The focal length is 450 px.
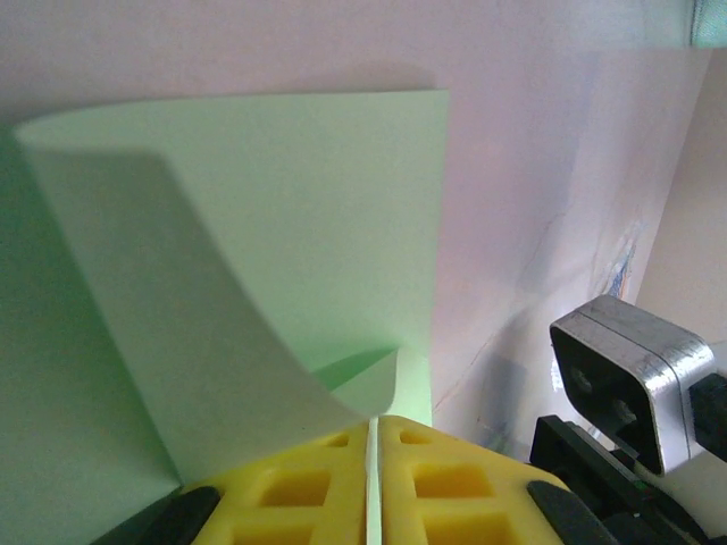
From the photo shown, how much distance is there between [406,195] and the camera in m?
0.087

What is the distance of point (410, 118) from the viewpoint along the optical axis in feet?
0.271

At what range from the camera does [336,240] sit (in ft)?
0.244

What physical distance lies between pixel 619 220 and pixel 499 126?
0.727 feet

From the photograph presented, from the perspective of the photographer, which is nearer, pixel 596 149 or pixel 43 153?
pixel 43 153

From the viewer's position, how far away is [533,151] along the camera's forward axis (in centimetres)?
13.5

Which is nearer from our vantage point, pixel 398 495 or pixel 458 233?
pixel 398 495

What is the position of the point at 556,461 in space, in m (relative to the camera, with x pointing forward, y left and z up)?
(0.179, -0.077, -0.076)

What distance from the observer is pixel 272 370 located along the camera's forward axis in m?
0.068

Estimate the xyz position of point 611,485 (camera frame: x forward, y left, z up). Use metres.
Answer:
(0.154, -0.086, -0.074)

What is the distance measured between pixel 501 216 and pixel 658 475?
9.0 cm

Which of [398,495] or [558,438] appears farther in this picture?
[558,438]

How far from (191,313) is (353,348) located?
3.9 centimetres

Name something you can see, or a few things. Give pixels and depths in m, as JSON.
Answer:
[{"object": "sheet", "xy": [295, 216], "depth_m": 0.066}, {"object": "silver-faced block", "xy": [631, 369], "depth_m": 0.120}]

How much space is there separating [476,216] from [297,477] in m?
0.077

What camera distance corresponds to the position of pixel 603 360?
0.130 metres

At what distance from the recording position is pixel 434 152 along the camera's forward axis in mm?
92

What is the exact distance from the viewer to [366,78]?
0.071 m
